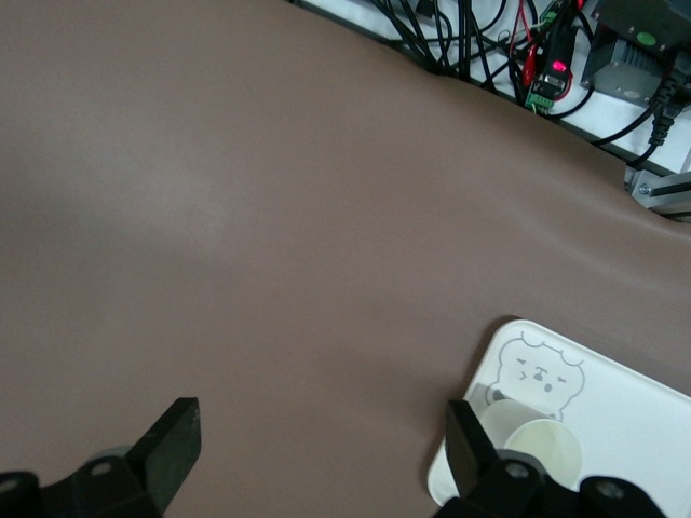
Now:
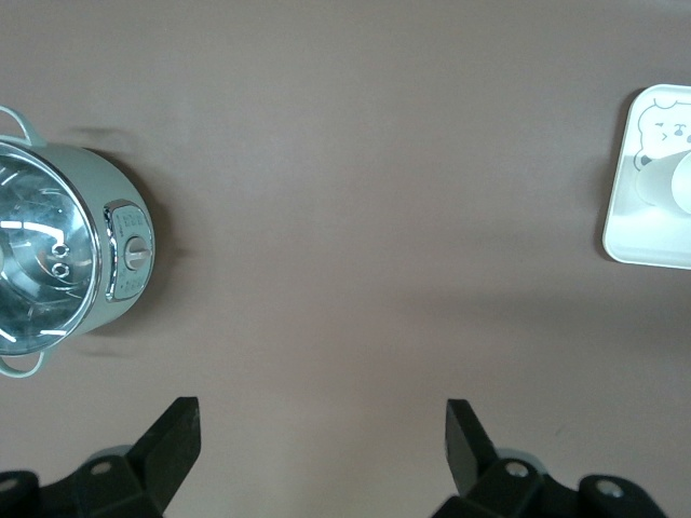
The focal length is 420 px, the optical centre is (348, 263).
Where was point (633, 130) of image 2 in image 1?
[493, 357]
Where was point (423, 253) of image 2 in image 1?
[216, 419]
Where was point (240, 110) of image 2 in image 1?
[52, 172]
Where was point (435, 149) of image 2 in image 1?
[270, 302]
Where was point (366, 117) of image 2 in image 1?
[202, 236]
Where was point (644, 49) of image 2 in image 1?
[524, 275]
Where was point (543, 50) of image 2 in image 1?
[423, 237]
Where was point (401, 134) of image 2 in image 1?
[235, 270]
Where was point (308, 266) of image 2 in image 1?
[66, 387]
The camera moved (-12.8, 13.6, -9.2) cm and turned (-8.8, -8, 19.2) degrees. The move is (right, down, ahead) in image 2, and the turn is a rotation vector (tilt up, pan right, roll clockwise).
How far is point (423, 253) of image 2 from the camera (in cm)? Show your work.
In image 1: (216, 419)
Lens distortion: small
Corrected for the turn = (216, 419) rotated by (8.8, 8, -19.2) degrees = (325, 370)
Parallax in y = 370 − 253 = 117 px
Pixels from centre = 370 − 263 = 107 px
Depth = (focal length × move down − pixels from centre × move ahead) ÷ parallax = (420 × 13.6 − 107 × (-9.2)) ÷ 117 = (5712 − (-984.4)) ÷ 117 = 6696.4 ÷ 117 = 57.2 cm
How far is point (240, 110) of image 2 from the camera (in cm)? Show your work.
In image 1: (52, 172)
Lens distortion: small
Corrected for the turn = (52, 172) rotated by (8.8, 8, -19.2) degrees = (103, 203)
Parallax in x = 103 − 240 = -137 px
Pixels from centre = 103 − 348 = -245 px
Depth = (focal length × move right − pixels from centre × move ahead) ÷ parallax = (420 × (-12.8) − (-245) × (-9.2)) ÷ (-137) = (-5376 − 2254) ÷ (-137) = -7630 ÷ (-137) = 55.7 cm
